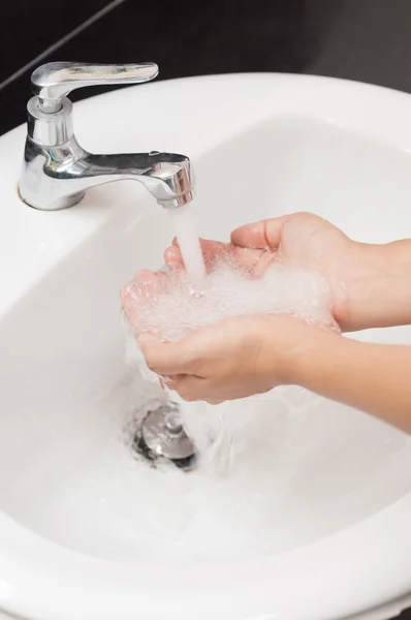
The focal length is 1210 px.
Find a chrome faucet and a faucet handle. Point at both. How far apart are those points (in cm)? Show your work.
Chrome faucet: pixel (74, 163), depth ≈ 92.4 cm
Faucet handle: pixel (82, 76), depth ≈ 86.5 cm
Difference across the image ≈ 5.6 cm
Depth difference = 92.4 - 86.5 = 5.9 cm
Straight-line distance = √(difference across the image² + depth difference²) = √(5.6² + 5.9²) = 8.1 cm
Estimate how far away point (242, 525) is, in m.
0.964
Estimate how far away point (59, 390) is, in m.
0.994
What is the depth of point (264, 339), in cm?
86.0
